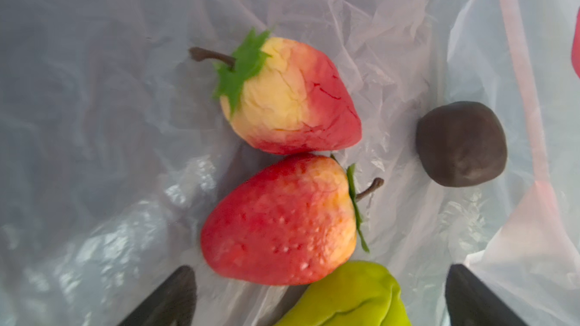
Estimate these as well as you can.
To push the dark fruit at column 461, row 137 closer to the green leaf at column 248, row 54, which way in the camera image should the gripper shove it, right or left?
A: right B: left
B
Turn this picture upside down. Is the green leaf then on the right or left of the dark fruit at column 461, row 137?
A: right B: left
A
